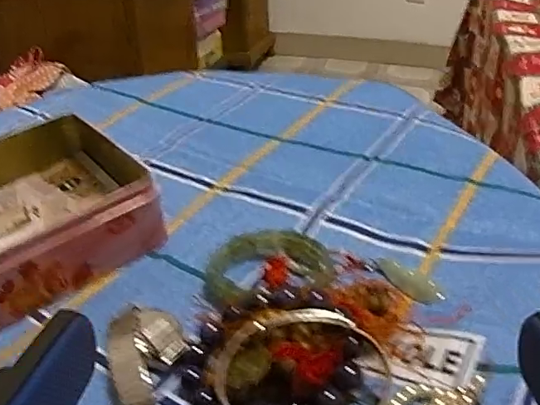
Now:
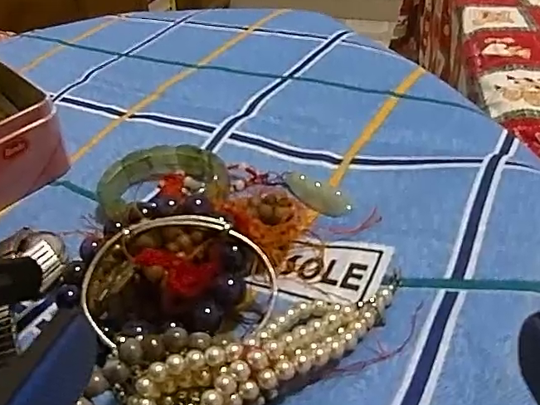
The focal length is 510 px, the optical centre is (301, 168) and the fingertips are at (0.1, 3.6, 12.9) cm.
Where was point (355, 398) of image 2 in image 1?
out of view
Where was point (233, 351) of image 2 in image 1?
out of view
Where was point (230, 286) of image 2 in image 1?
[348, 373]
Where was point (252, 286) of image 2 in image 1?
[364, 371]
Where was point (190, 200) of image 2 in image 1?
[309, 293]
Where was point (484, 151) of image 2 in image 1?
out of view
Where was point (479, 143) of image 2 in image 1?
out of view
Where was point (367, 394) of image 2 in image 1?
out of view
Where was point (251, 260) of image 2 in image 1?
[366, 349]
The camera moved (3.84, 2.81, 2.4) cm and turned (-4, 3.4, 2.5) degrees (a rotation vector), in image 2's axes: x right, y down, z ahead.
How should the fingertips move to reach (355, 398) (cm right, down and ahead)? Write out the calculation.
Same point in image 1: out of view, so can't triangulate
Depth by eye: about 15.0 cm
Right of the camera: about 1.7 cm
Down from the camera: about 7.3 cm
From the fingertips = (right, down, depth) - fingertips = (1.7, 7.3, 15.0) - (0.1, 3.6, 12.9) = (1.6, 3.7, 2.1) cm
Between the fingers? no
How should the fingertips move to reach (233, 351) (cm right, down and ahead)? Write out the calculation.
Same point in image 1: out of view, so can't triangulate
Depth by eye: about 15.4 cm
Right of the camera: about -2.2 cm
Down from the camera: about 5.8 cm
From the fingertips = (right, down, depth) - fingertips = (-2.2, 5.8, 15.4) - (0.1, 3.6, 12.9) = (-2.3, 2.2, 2.5) cm
Between the fingers? no
